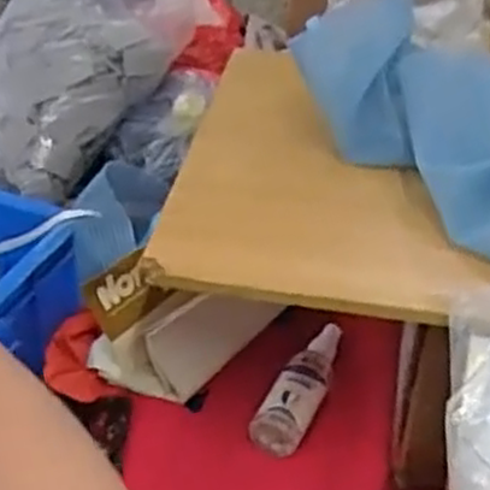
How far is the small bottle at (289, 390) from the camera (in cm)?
67.7
